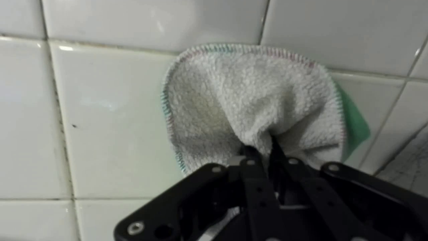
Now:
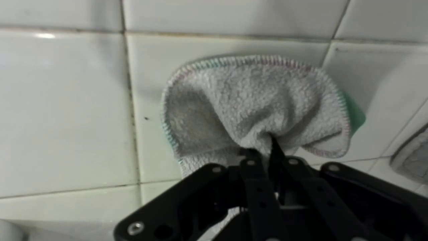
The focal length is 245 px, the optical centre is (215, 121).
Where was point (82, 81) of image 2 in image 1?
[9, 83]
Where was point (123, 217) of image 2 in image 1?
[58, 238]
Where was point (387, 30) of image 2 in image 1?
[311, 55]
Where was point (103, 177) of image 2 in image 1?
[34, 188]
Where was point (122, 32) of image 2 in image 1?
[45, 40]
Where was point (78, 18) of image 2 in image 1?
[3, 24]
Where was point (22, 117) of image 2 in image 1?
out of view
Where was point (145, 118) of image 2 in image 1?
[73, 126]
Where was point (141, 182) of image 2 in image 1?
[75, 198]
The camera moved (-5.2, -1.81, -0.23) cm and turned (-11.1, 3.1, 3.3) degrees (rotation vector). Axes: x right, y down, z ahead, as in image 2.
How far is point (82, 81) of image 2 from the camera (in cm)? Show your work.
Match in image 1: (9, 83)
Lens distortion: small
Corrected for the turn = (9, 83) rotated by (11.1, -3.1, -3.3) degrees = (-29, 43)
Disparity in x = -29 - 82 = -111 px
Pixels from centre = -29 - 215 = -244 px
Depth = (focal length * move right - pixels from centre * move ahead) / disparity = (245 * (-5.2) - (-244) * (-0.23)) / (-111) = (-1274 - 56.12) / (-111) = -1330.12 / (-111) = 12.0 cm
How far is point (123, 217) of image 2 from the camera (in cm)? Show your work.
Match in image 1: (58, 238)
Lens distortion: small
Corrected for the turn = (58, 238) rotated by (11.1, -3.1, -3.3) degrees = (57, 196)
Disparity in x = 57 - 123 = -66 px
Pixels from centre = 57 - 215 = -158 px
Depth = (focal length * move right - pixels from centre * move ahead) / disparity = (245 * (-5.2) - (-158) * (-0.23)) / (-66) = (-1274 - 36.34) / (-66) = -1310.34 / (-66) = 19.9 cm
